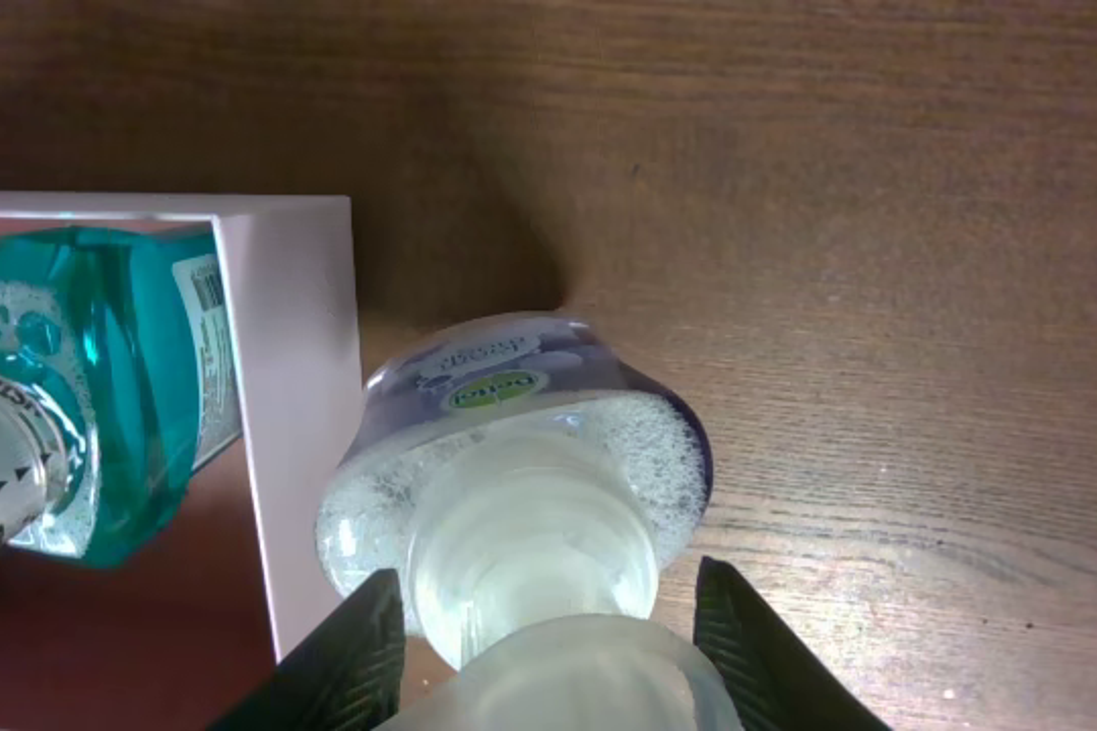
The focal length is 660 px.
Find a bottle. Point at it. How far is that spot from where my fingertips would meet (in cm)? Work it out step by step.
Where the fingertips would meet: at (522, 605), depth ~ 9.5 cm
Bottle: at (49, 439), depth ~ 12.3 cm
Forward = object depth - fingertip depth = 12.3 - 9.5 = 2.8 cm
Right of the fingertips ~ -8.9 cm
Down from the fingertips ~ -2.1 cm
Total distance = sqrt(forward**2 + right**2 + down**2) = sqrt(2.8**2 + (-8.9)**2 + (-2.1)**2) = 9.6 cm
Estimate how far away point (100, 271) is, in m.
0.142
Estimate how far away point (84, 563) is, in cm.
14.8
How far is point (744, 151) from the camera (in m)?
0.229
